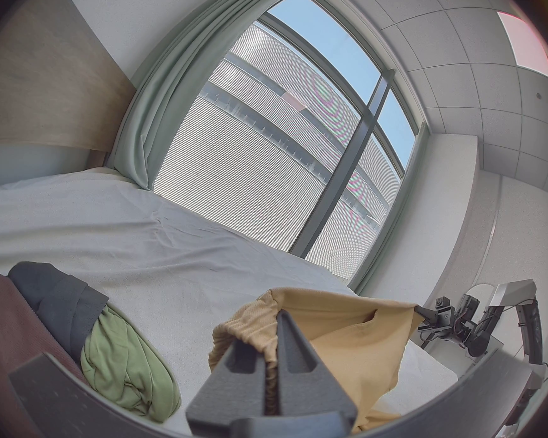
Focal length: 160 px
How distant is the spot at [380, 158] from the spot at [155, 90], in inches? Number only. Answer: 85.0
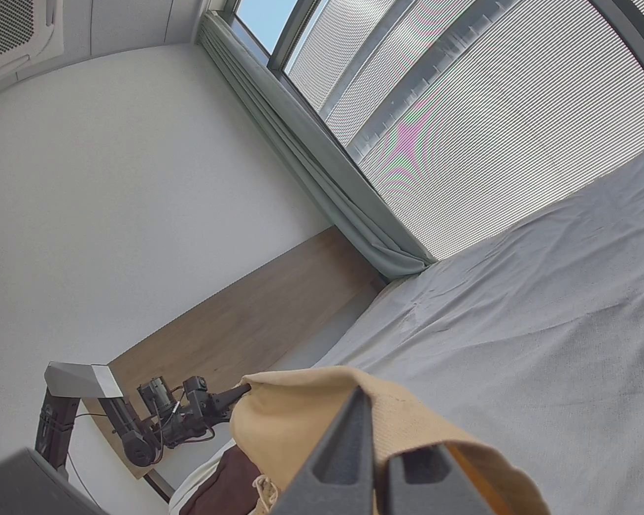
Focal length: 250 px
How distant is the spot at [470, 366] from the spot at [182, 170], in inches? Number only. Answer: 57.9
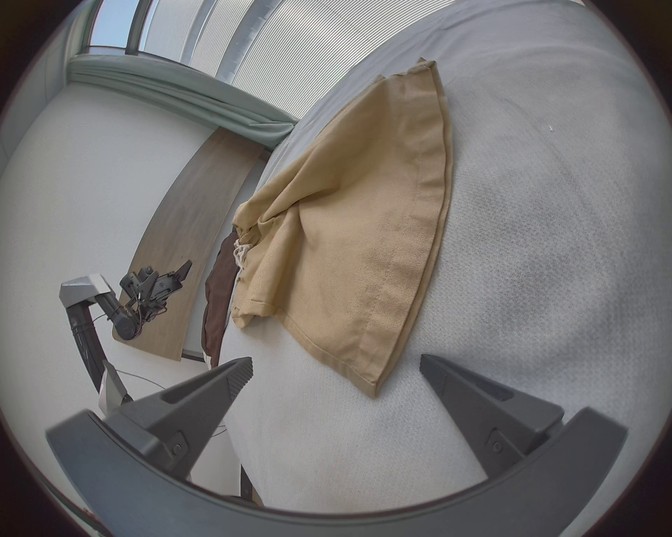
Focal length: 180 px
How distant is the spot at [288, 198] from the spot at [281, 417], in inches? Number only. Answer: 9.0
